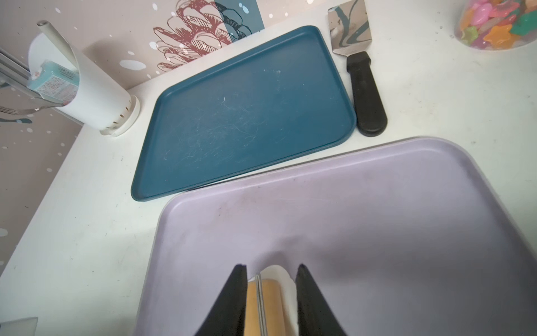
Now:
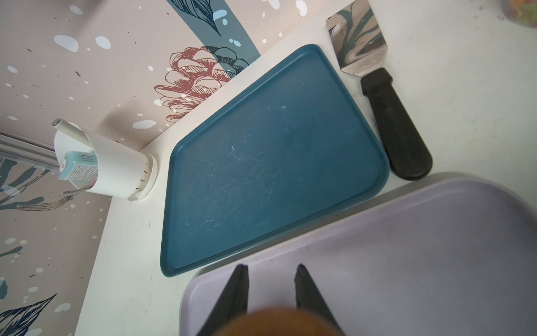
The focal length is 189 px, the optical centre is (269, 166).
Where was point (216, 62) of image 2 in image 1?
[221, 22]
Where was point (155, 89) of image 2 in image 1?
[154, 30]
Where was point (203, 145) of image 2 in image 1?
[194, 94]
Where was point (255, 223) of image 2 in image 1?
[235, 160]
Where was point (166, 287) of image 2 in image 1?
[133, 213]
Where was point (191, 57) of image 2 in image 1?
[199, 9]
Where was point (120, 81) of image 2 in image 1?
[119, 10]
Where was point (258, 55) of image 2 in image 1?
[263, 27]
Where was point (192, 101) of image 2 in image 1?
[188, 54]
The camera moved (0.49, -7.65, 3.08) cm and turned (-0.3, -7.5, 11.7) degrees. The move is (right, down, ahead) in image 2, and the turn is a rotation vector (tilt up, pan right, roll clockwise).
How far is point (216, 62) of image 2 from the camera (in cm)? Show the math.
In image 1: (221, 22)
Lens distortion: small, but non-square pixels can throw off triangulation
Depth by eye ≈ 42.4 cm
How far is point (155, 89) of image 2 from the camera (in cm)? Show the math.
In image 1: (154, 30)
Lens distortion: small, but non-square pixels can throw off triangulation
Depth by eye ≈ 45.4 cm
